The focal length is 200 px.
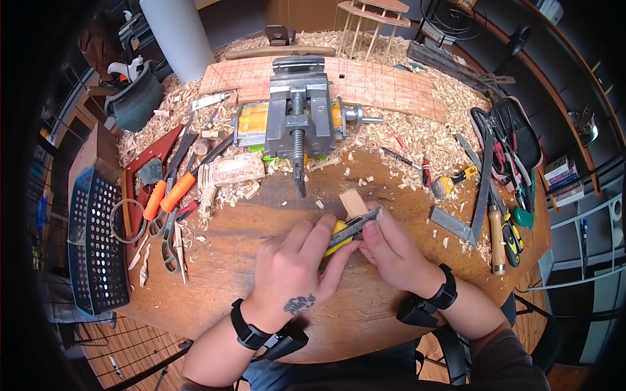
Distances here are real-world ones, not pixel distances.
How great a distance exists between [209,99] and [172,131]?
0.106 m

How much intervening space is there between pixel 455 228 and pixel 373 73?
0.347 meters

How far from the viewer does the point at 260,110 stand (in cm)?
28.8

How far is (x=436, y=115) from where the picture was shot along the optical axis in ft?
1.178

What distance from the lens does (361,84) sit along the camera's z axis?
1.123ft

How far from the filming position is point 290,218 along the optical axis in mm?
303

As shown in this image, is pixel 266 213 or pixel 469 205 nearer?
pixel 266 213

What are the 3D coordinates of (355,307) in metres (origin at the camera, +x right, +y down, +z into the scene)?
(0.035, 0.151, 0.279)

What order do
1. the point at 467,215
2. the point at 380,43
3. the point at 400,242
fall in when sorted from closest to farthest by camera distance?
1. the point at 400,242
2. the point at 467,215
3. the point at 380,43

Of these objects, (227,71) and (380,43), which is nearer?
(227,71)

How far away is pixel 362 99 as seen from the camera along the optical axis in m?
0.344

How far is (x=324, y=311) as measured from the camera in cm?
27.5

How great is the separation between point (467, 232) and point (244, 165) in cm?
41.2

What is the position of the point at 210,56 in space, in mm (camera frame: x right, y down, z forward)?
(-321, -402, 339)

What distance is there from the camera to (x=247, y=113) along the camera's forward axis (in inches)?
11.39

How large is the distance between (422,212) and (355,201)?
17.2cm

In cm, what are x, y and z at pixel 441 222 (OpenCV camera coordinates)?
(19.2, 2.4, 31.8)

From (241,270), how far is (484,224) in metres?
0.468

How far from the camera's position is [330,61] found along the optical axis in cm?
33.5

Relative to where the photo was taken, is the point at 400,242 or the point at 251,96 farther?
the point at 251,96

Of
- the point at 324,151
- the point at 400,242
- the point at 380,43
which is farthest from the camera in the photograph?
the point at 380,43

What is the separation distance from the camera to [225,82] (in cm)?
31.7

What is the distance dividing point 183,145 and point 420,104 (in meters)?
0.493
